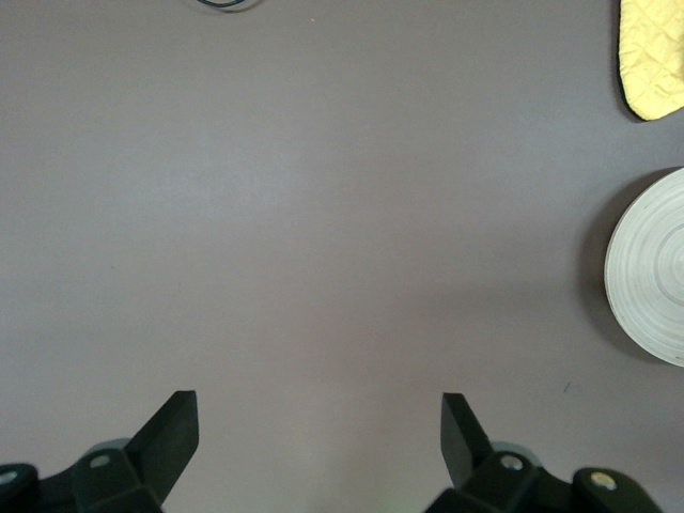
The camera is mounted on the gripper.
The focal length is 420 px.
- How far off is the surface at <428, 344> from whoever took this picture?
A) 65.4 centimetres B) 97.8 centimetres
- A) 65.4 centimetres
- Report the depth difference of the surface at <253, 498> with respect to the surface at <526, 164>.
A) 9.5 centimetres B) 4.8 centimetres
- A) 9.5 centimetres
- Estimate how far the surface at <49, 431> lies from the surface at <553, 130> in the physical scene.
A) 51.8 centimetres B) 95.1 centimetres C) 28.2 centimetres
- B) 95.1 centimetres
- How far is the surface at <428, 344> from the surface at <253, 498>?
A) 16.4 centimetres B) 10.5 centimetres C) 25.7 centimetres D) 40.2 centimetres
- D) 40.2 centimetres
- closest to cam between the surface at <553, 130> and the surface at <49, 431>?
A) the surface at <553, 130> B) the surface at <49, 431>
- A) the surface at <553, 130>
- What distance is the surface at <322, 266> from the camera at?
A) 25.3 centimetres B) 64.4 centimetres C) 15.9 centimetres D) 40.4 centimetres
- B) 64.4 centimetres
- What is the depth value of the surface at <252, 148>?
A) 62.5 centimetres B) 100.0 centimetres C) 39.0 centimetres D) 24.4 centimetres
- A) 62.5 centimetres
